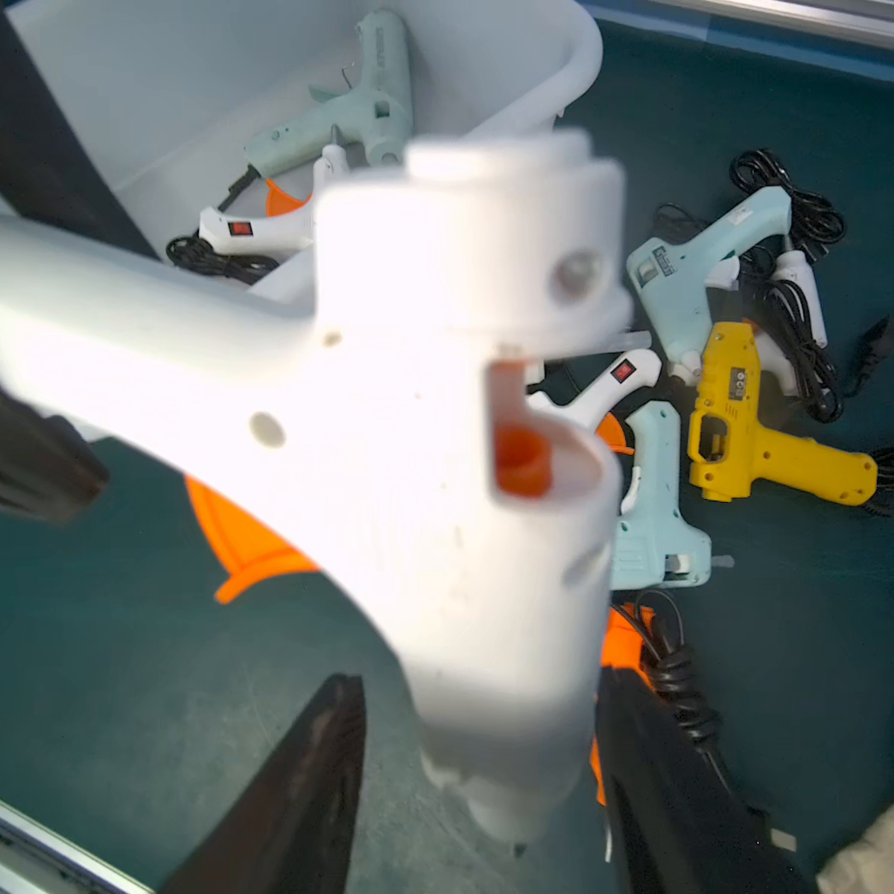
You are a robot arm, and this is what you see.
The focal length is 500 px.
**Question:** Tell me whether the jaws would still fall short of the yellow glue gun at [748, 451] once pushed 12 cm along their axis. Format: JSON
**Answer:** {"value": true}

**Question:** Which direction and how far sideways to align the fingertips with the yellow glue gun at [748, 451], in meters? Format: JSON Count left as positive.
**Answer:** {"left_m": -0.181}

